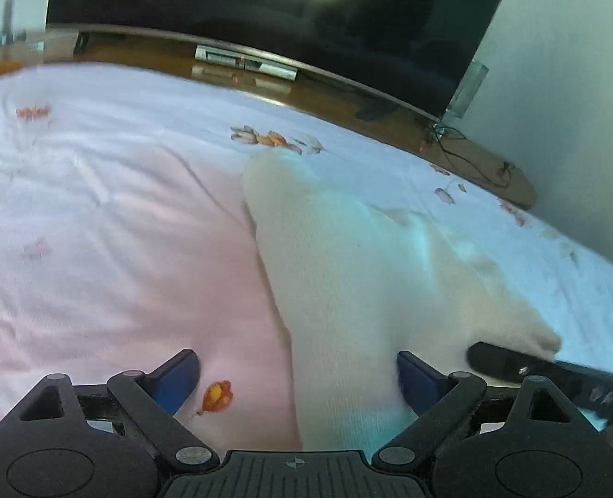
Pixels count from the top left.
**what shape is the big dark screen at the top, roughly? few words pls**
Flat rectangle, partly cut off

**Please tell me the depth of the spot at pixel (207, 118) as seen from the camera. (Unit: meters) Digits only.**
0.362

**Which one's further back, the pink floral bedsheet located at (87, 230) or the spot at pixel (188, 452)?**
pink floral bedsheet located at (87, 230)

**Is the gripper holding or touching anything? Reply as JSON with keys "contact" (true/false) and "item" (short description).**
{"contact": true, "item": "white fabric"}

**Checking: how far is the spot at pixel (146, 33) from my camera right now in meters? Digits only.**
0.657

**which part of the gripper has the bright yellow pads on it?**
None, the pads are blue

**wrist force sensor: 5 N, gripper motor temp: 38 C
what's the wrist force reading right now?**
The wrist force sensor reads 5 N.

